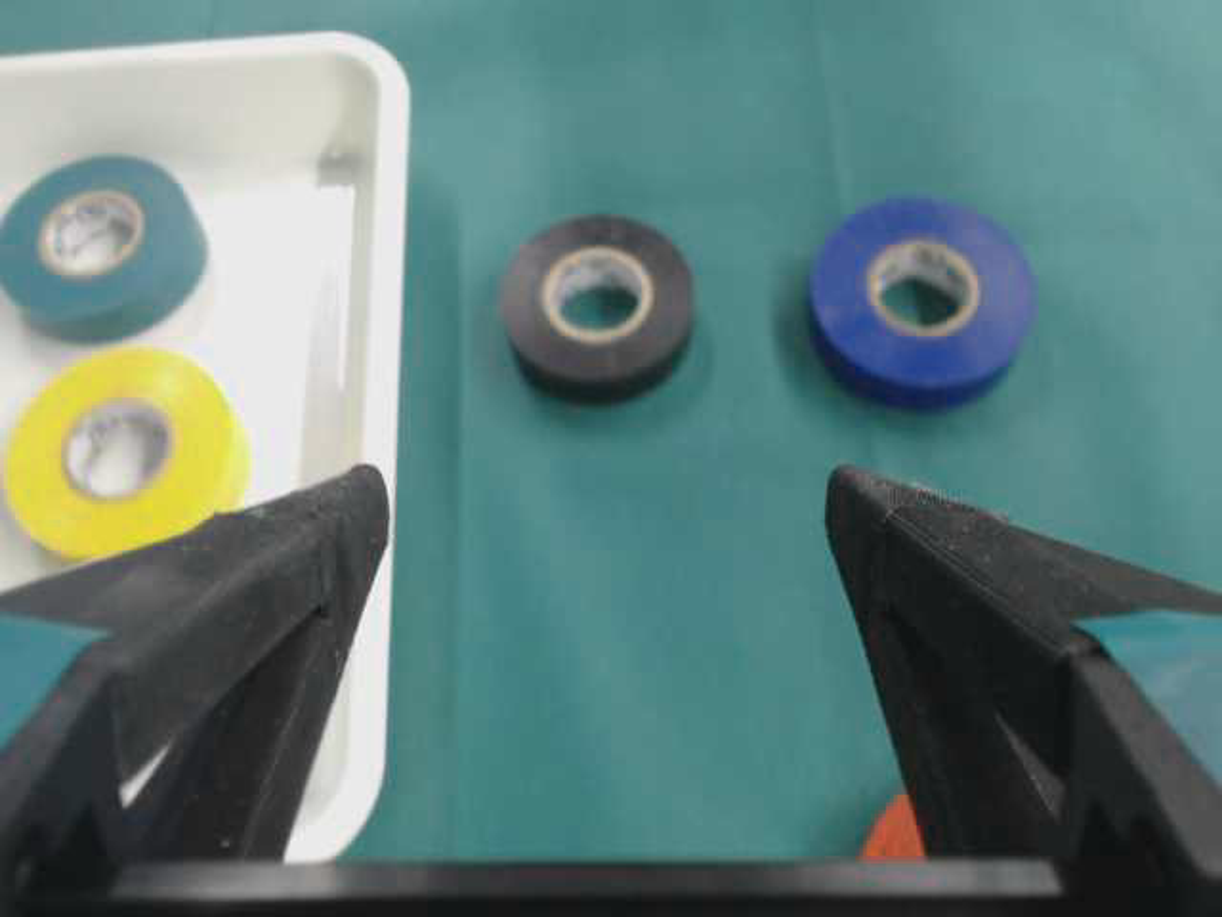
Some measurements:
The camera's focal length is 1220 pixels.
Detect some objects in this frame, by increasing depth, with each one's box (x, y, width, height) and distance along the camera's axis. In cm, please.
- blue tape roll: [810, 199, 225, 210], 40.3 cm
- yellow tape roll: [4, 348, 246, 212], 41.4 cm
- black tape roll: [500, 216, 193, 183], 42.6 cm
- blue tape roll: [0, 157, 206, 183], 45.5 cm
- white tray: [0, 34, 409, 826], 47.2 cm

